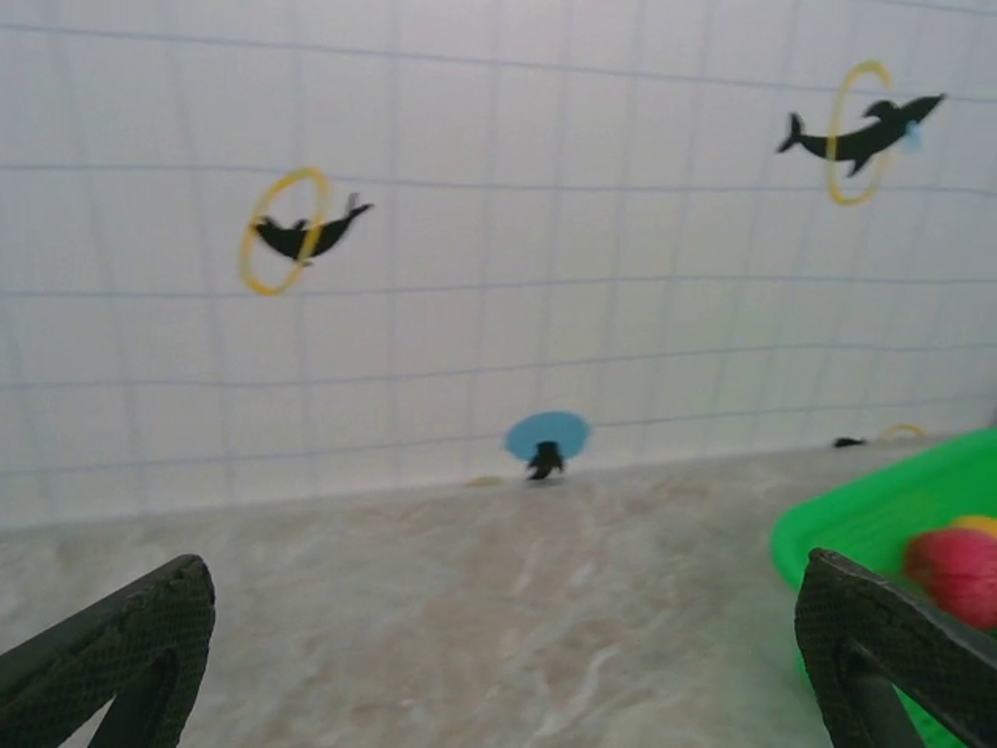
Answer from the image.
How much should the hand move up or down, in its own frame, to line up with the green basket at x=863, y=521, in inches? 8.5 in down
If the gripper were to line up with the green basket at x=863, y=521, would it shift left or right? right
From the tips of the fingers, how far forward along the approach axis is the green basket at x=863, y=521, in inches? 10.5 in
